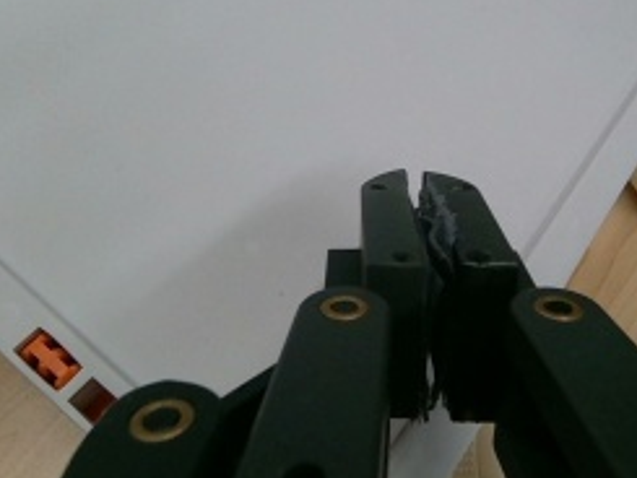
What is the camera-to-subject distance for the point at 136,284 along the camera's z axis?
0.103m

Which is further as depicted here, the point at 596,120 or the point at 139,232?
the point at 596,120

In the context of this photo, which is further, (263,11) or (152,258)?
(263,11)

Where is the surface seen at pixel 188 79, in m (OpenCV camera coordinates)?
(-0.028, -0.034, 0.121)

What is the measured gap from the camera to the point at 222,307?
103mm

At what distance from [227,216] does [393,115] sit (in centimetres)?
4.4

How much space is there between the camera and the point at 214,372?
9.9 centimetres

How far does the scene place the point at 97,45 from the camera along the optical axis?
12.1cm

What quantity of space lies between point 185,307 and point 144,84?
0.049 meters

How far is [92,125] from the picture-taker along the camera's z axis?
0.114m

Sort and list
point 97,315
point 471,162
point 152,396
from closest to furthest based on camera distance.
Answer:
point 152,396 < point 97,315 < point 471,162

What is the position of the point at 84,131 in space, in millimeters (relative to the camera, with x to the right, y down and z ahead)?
(-46, -21, 113)

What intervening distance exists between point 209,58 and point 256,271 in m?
0.051

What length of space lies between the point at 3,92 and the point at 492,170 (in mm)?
102

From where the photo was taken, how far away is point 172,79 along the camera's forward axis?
0.121 m

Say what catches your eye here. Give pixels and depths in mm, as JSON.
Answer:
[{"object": "white lid", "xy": [198, 68], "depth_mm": 123}]

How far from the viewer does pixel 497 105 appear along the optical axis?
13.1cm

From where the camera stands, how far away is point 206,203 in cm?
11.1
